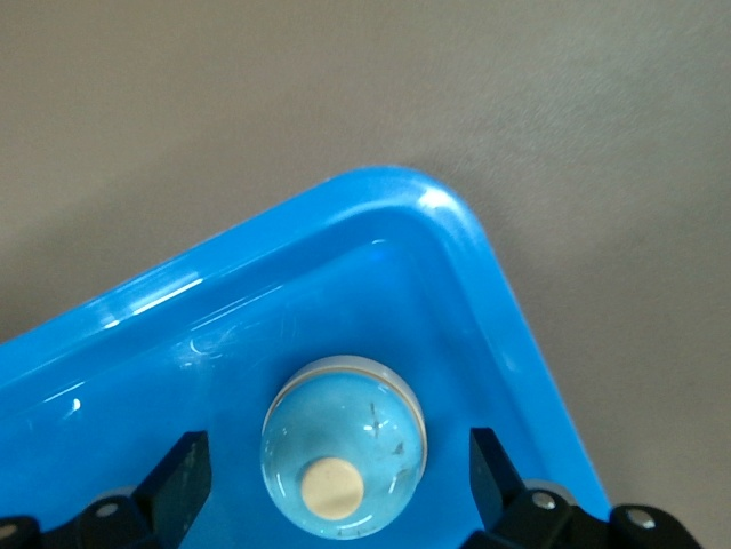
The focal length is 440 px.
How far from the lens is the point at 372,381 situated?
16.3 centimetres

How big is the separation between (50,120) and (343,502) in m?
0.190

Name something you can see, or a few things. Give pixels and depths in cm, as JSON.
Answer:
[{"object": "light blue bell", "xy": [344, 444], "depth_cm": 14.8}]

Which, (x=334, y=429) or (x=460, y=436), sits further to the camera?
(x=460, y=436)

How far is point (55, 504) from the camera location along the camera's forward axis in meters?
0.193

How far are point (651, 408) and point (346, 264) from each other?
13.5cm

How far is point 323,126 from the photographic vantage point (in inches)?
6.91

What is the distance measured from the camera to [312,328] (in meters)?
0.181

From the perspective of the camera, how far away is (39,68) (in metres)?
0.182

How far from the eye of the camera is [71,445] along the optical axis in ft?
0.627

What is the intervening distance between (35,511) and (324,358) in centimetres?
14.8

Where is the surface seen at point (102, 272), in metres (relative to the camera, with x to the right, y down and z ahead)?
(-0.113, -0.002, 0.186)

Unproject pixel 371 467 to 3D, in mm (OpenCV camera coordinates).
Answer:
(1, 63, 146)

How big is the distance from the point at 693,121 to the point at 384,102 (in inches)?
4.64

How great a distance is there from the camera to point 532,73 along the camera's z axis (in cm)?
16.9

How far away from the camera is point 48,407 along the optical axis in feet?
0.627

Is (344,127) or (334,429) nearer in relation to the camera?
(334,429)

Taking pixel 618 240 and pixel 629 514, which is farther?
pixel 618 240
